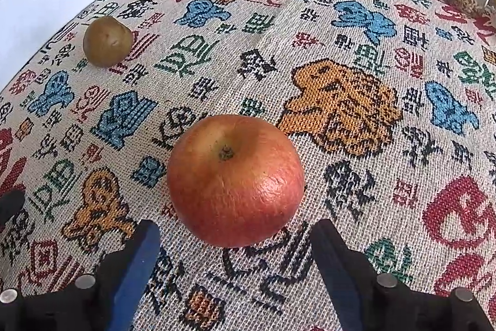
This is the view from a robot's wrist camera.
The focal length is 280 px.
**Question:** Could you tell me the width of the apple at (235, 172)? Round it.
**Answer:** 6 centimetres

